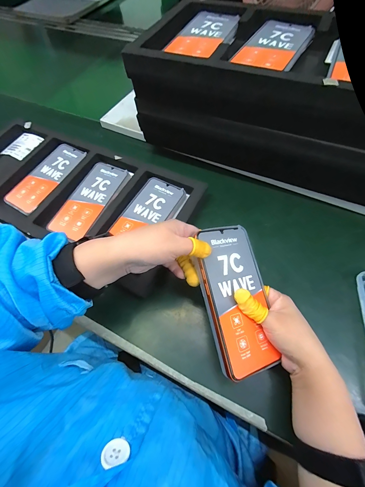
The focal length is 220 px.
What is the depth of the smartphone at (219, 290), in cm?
25.8
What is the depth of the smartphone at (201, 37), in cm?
34.8
